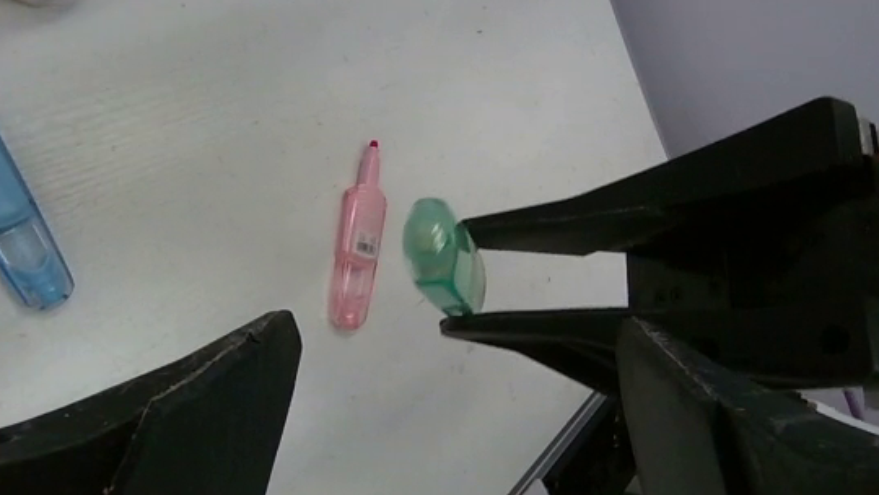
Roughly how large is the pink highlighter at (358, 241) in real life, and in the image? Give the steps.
True size ≈ 11.9 cm
Opposite edges: (345, 330), (373, 140)
Size in the image = √((373 - 345)² + (330 - 140)²) = 192 px
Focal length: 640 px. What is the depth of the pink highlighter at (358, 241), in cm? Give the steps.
Distance = focal length × true size / size in the image = 640 × 11.9 / 192 = 39.7 cm
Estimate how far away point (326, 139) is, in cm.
38.1
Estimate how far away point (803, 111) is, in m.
0.168
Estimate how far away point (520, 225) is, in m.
0.201
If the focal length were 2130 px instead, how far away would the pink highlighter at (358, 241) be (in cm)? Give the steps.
Distance = focal length × true size / size in the image = 2130 × 11.9 / 192 = 132.0 cm
